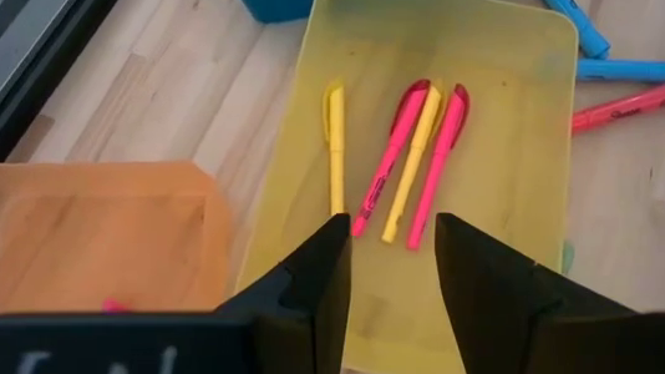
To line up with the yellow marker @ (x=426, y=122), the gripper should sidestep right.
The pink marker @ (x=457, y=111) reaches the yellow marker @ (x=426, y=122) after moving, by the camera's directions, 25mm left, 9mm down and 2mm back.
